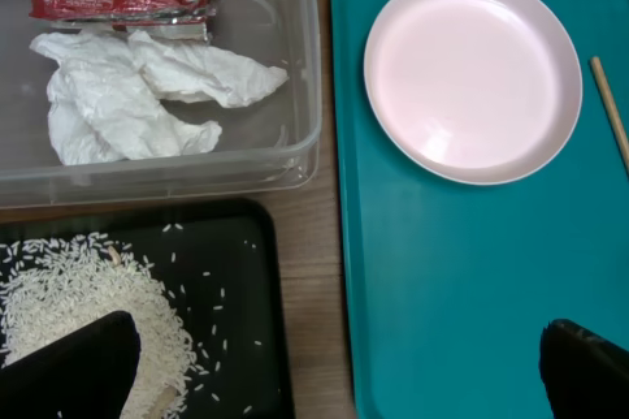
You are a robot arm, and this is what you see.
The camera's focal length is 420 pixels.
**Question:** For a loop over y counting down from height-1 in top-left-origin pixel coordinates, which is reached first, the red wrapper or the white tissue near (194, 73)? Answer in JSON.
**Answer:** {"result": "the white tissue"}

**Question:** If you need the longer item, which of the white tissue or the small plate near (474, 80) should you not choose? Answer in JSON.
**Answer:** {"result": "the white tissue"}

